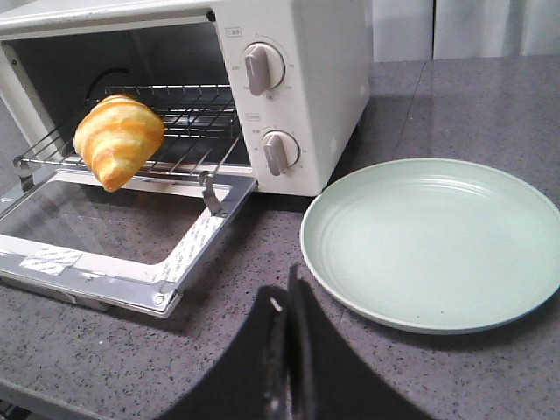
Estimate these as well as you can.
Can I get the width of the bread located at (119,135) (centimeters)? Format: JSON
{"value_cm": 7.7}
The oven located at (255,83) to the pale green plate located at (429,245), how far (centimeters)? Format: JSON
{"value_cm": 18.9}
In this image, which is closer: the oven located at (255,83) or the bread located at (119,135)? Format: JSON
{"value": "oven"}
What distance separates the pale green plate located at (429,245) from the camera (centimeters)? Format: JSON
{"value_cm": 35.1}
